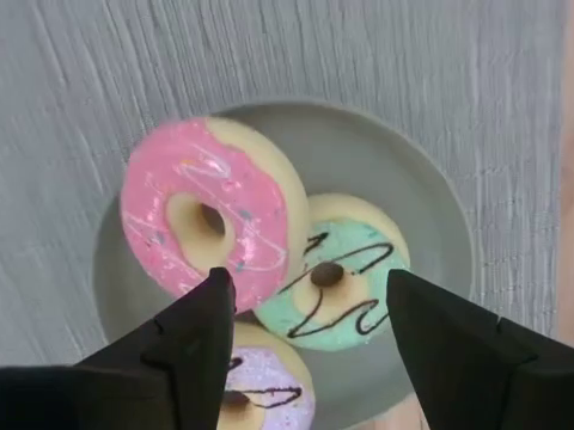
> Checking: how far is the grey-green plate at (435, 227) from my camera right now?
About 0.214 m.
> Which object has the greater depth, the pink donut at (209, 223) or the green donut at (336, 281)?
The green donut.
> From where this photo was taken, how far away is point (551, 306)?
About 0.235 m.
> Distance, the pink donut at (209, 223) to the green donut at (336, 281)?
About 0.076 m.
